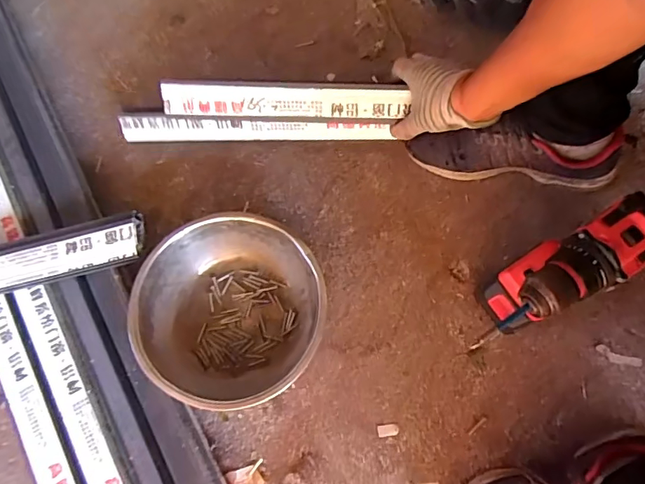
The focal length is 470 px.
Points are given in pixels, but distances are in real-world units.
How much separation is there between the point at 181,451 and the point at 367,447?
0.23 metres

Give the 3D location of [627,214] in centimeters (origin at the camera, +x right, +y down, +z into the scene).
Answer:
(26.5, -2.4, 41.2)

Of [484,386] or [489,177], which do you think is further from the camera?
[489,177]

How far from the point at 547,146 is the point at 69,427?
69.2 centimetres

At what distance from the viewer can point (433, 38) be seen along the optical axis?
0.76m

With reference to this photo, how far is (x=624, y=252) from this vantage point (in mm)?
401

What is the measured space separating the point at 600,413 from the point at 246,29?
2.504 feet

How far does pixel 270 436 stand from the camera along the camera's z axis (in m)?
0.60

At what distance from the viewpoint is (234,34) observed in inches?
30.76

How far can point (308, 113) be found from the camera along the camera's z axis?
635 millimetres

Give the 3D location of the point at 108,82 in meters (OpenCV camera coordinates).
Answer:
(-0.343, -0.255, 0.757)

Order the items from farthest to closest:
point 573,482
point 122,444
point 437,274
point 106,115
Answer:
point 106,115 → point 437,274 → point 122,444 → point 573,482

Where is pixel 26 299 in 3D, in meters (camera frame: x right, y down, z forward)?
(-0.393, 0.077, 0.629)

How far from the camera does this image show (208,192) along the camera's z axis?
2.321ft

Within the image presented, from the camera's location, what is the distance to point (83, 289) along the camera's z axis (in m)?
0.62

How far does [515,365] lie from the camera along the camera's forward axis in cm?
61.4

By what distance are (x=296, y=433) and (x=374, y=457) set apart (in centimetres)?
10.1

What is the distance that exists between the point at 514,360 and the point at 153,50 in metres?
0.72

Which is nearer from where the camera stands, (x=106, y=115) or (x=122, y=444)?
(x=122, y=444)

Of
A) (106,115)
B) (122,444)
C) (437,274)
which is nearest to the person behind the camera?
(122,444)

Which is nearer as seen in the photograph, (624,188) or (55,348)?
(55,348)

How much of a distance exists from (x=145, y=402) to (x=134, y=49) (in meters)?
0.56

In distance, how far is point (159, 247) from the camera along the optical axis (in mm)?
599
